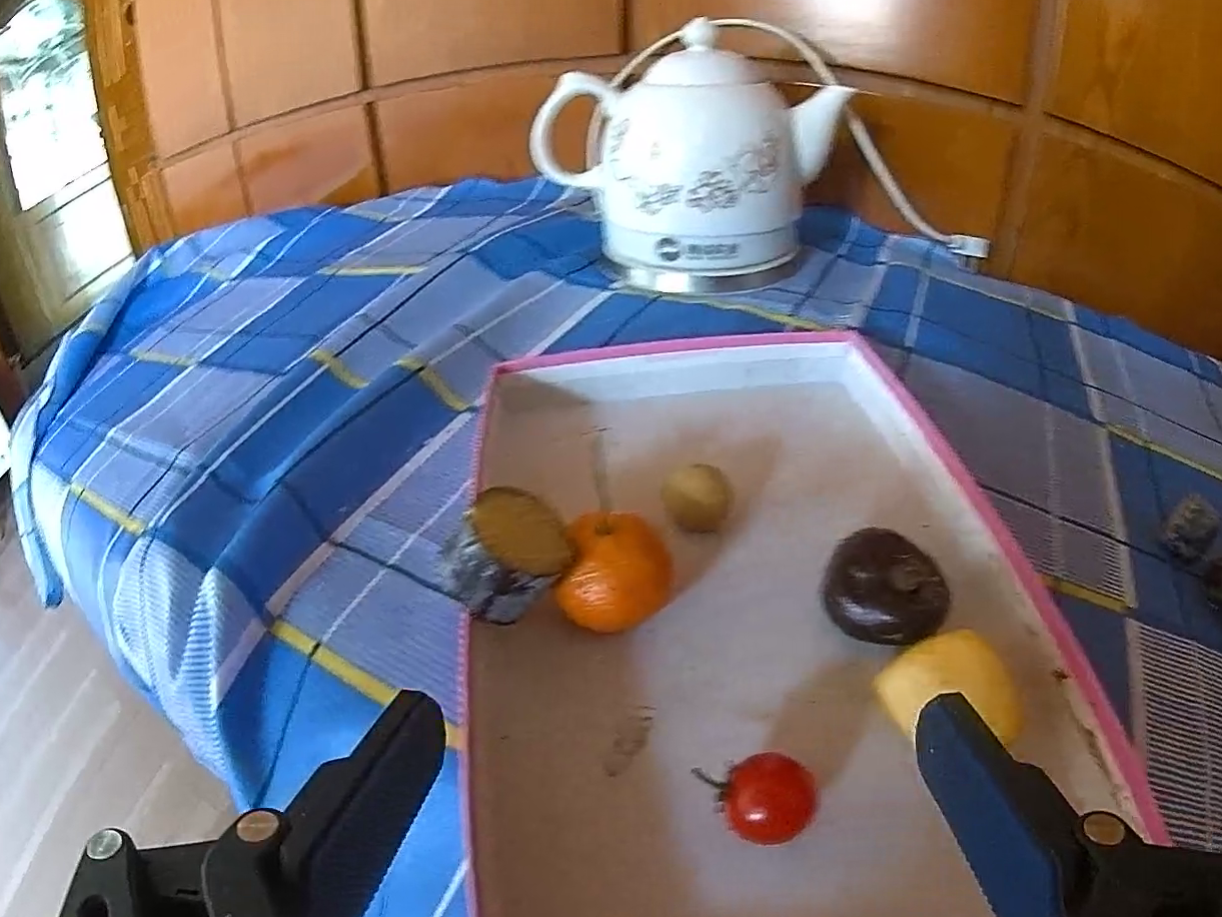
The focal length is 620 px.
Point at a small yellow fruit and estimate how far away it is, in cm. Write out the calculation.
Location: (697, 494)
Endpoints: (662, 498), (732, 498)
Size in the image = 732 − 662 = 70 px
Physical size ≈ 2.7 cm
Distance from the camera = focal length × physical size / size in the image = 620 × 2.7 / 70 = 23.9 cm
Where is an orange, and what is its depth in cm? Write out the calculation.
Location: (620, 580)
Endpoints: (602, 632), (630, 513)
Size in the image = √((630 − 602)² + (632 − 513)²) = 122 px
Physical size ≈ 4.0 cm
Distance from the camera = focal length × physical size / size in the image = 620 × 4.0 / 122 = 20.3 cm
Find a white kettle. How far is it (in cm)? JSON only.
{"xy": [703, 168], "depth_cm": 35.0}
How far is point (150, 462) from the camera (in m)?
0.294
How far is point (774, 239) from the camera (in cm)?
40.2
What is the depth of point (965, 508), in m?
0.224
